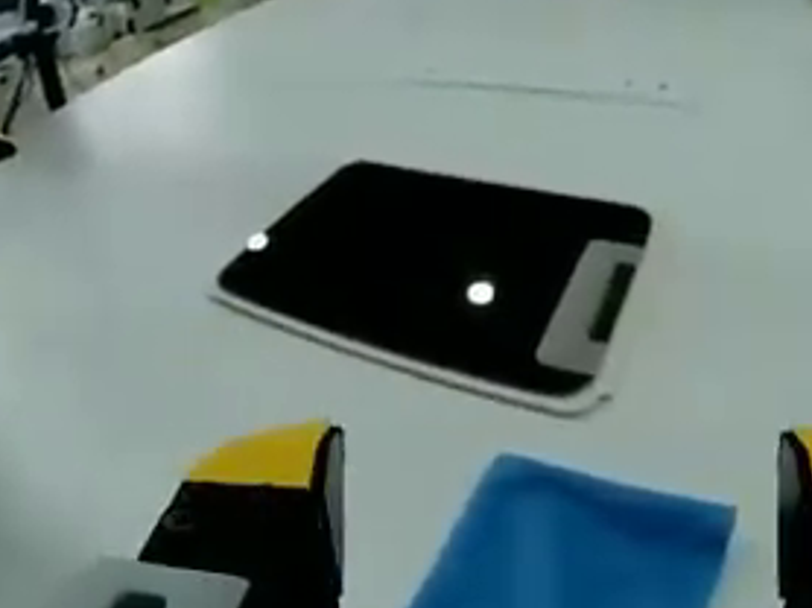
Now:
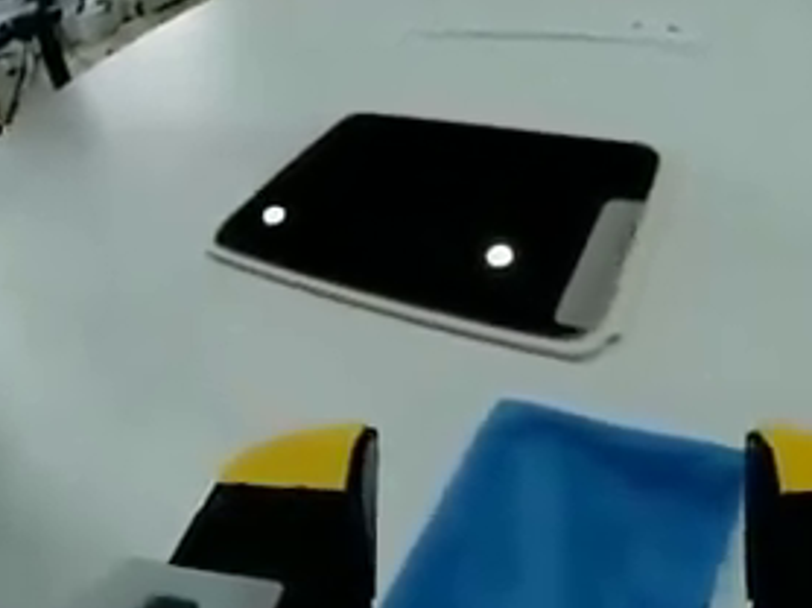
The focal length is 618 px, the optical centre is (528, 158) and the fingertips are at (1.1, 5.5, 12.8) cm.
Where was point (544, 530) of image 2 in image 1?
[541, 577]
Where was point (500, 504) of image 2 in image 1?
[499, 553]
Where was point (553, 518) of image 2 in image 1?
[550, 567]
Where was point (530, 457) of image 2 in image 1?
[527, 509]
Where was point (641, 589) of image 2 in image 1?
out of view
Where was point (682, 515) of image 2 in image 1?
[671, 565]
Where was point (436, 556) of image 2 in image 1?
[440, 601]
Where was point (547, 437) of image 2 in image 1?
[544, 490]
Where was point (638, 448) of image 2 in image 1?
[630, 503]
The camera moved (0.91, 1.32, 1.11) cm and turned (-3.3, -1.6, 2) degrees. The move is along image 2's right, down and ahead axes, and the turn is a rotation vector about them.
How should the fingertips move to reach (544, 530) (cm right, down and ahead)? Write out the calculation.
Same point in image 1: (541, 577)
Lens distortion: too large to triangulate
Depth ~ 16.7 cm
Right of the camera ~ 0.5 cm
Down from the camera ~ 11.6 cm
From the fingertips = (right, down, depth) - fingertips = (0.5, 11.6, 16.7) - (1.1, 5.5, 12.8) = (-0.6, 6.1, 3.9) cm
Between the fingers? no
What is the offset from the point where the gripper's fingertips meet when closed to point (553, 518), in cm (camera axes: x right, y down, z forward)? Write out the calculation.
Same point in image 1: (550, 567)
Lens distortion: too large to triangulate
Depth ~ 17.0 cm
Right of the camera ~ 0.8 cm
Down from the camera ~ 11.3 cm
From the fingertips = (right, down, depth) - fingertips = (0.8, 11.3, 17.0) - (1.1, 5.5, 12.8) = (-0.3, 5.8, 4.2) cm
Between the fingers? no
